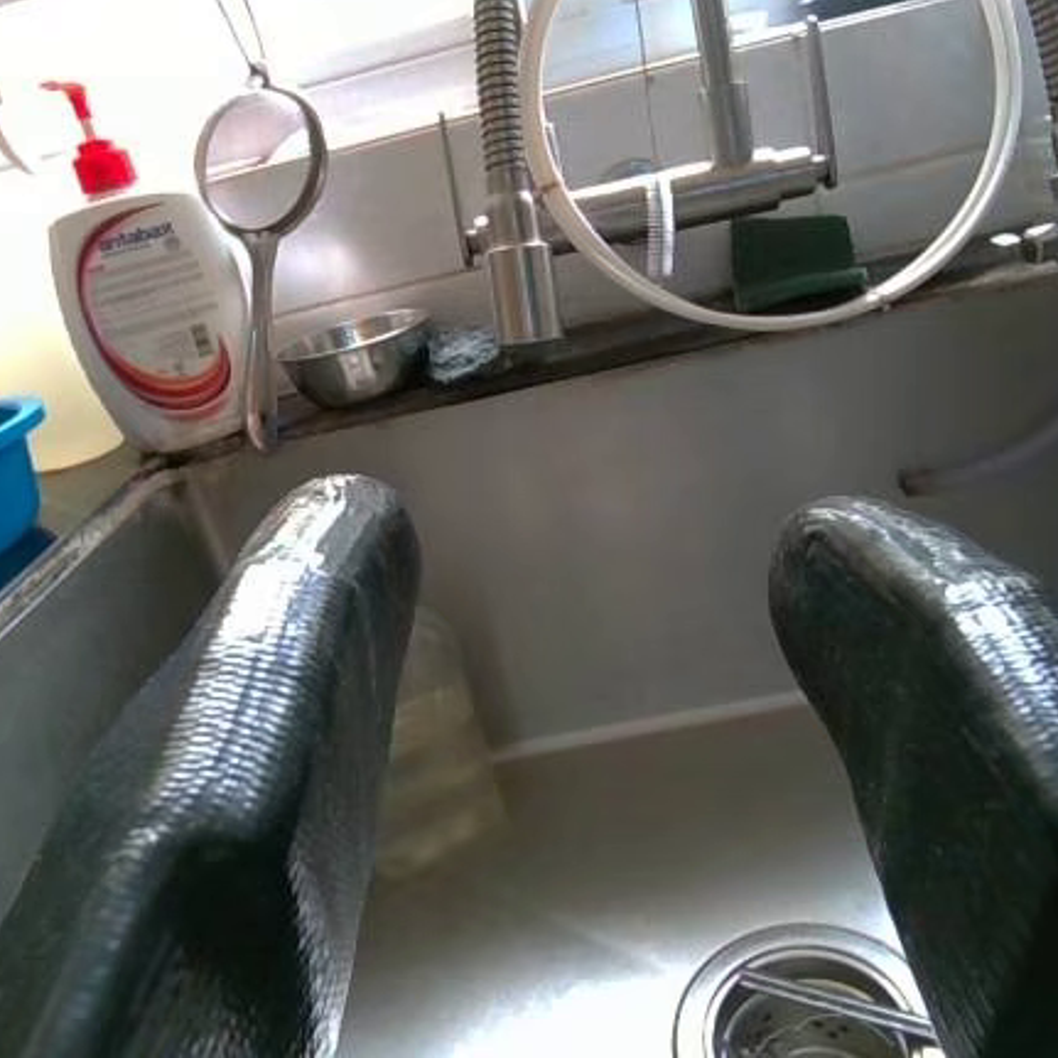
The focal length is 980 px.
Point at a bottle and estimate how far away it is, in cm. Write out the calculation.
Position in the image: (148, 278)
Opposite edges: (82, 87), (201, 443)
Span in the image = sqrt((201 - 82)^2 + (443 - 87)^2) = 375 px
Real span ≈ 18.8 cm
Depth = focal length * real span / span in the image = 980 * 18.8 / 375 = 49.1 cm
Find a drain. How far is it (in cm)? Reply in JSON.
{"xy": [725, 1019], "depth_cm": 40.3}
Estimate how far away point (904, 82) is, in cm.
51.0
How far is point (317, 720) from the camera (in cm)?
6.2
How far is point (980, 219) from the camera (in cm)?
48.2
